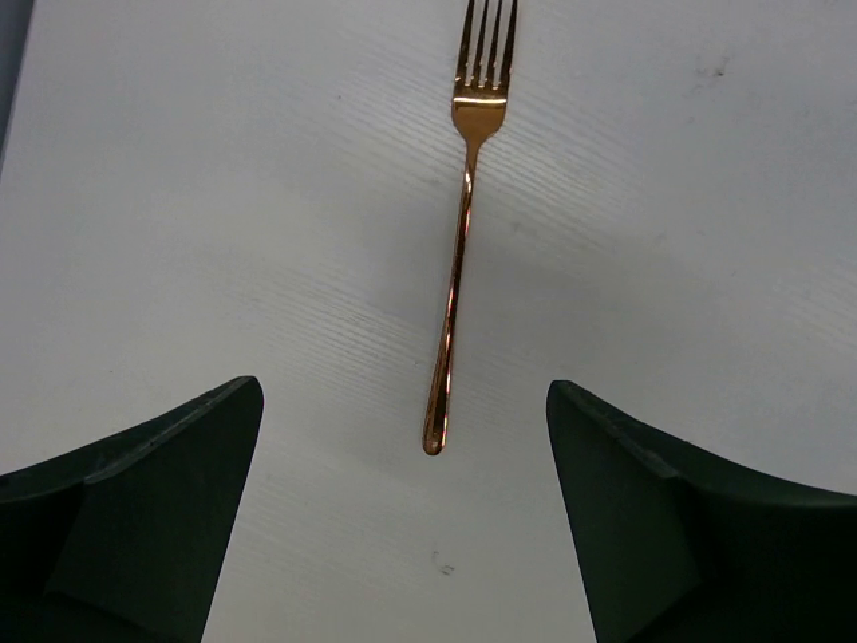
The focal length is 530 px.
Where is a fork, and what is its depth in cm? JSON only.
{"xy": [480, 94], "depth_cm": 22.5}
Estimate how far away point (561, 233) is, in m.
0.24
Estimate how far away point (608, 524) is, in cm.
10.1
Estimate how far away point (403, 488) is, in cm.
27.6
